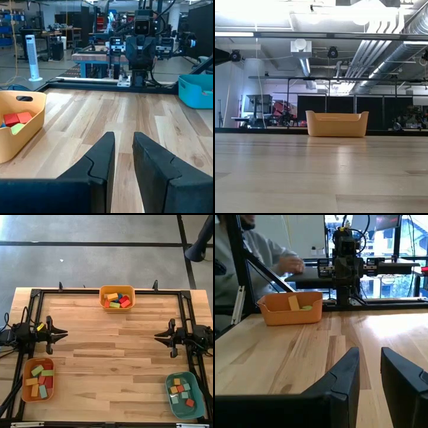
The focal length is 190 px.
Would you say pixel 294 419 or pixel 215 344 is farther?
pixel 215 344

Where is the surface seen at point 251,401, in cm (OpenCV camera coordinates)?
(-1.3, 1.5, 3.8)

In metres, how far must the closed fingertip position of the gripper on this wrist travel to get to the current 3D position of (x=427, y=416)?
0.058

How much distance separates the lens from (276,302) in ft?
2.388

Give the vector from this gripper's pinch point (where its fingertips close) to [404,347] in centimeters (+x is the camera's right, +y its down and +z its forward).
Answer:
(17.7, 4.6, 34.9)

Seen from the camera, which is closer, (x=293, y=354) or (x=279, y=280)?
(x=293, y=354)

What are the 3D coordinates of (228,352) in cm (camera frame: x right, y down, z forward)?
(-22.0, 7.5, 50.5)

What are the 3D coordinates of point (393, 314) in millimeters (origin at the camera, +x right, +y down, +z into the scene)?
(265, -25, 672)

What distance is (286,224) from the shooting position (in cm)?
297.4

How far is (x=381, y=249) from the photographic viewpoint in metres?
3.412

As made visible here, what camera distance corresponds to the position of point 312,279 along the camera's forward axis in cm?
112.0

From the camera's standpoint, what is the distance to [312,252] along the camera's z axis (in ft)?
10.241

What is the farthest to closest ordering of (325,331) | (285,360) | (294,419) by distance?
(325,331) → (285,360) → (294,419)

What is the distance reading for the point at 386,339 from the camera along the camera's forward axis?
500 mm

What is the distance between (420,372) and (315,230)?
3.252 meters

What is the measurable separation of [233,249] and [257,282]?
0.140 meters

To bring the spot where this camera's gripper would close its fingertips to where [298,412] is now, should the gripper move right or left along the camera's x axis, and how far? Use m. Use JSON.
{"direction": "left", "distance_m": 0.033}

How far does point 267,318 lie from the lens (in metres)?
0.634

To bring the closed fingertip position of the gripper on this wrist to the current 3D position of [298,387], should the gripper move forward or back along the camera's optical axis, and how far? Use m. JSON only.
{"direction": "forward", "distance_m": 0.252}

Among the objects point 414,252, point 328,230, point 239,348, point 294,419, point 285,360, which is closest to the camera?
point 294,419

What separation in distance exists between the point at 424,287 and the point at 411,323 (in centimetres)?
285.7

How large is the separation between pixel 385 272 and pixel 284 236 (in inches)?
112.69

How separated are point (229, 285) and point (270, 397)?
0.938 m

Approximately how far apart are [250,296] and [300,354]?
0.403 meters

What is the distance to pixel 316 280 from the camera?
111.5 centimetres

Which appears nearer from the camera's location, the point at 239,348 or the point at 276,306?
the point at 239,348

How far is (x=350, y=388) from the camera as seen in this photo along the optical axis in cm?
6.2
